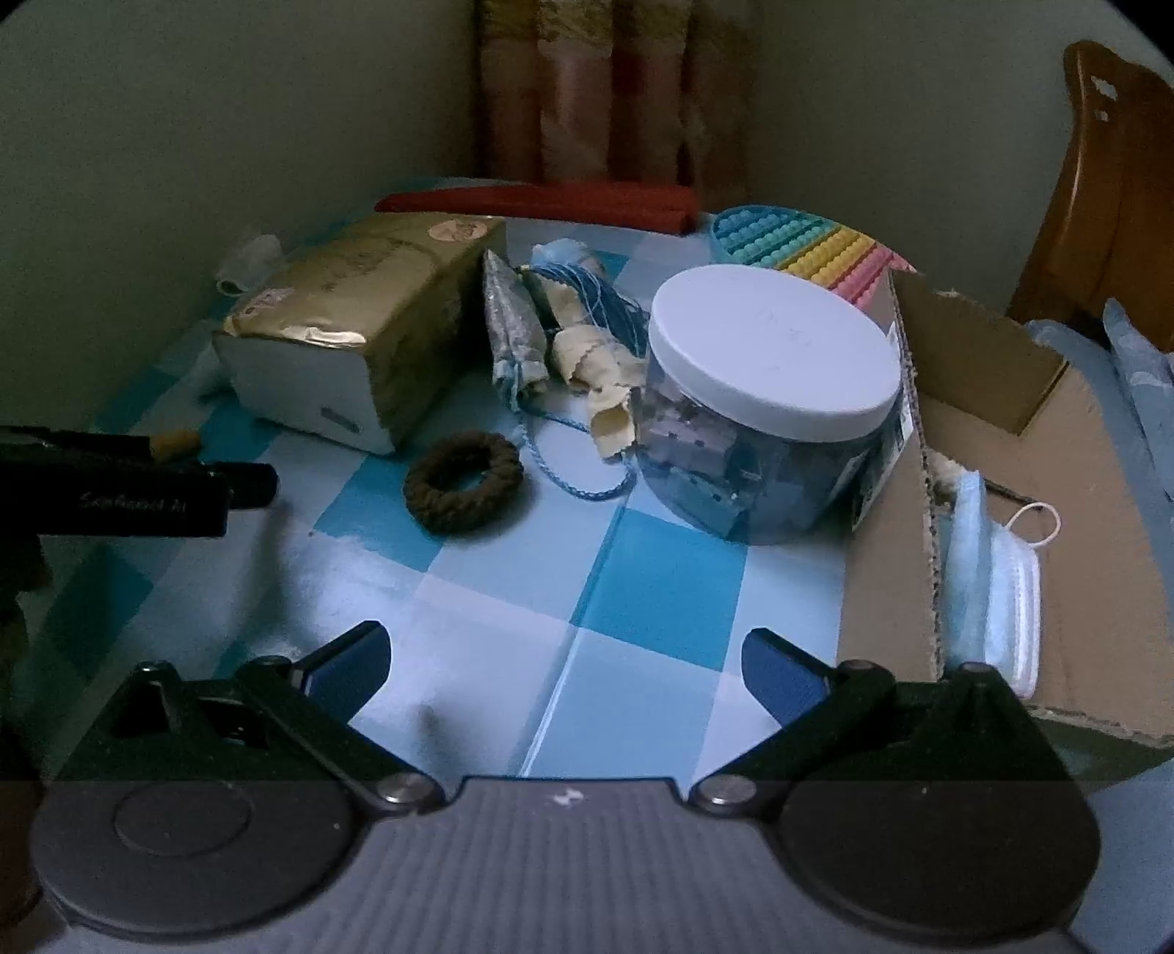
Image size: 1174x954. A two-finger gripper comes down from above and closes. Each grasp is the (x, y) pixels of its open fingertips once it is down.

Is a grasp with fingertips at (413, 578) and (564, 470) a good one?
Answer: No

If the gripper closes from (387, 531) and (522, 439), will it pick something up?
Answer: Yes

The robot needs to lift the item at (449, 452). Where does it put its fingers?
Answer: [[382, 534], [539, 446]]

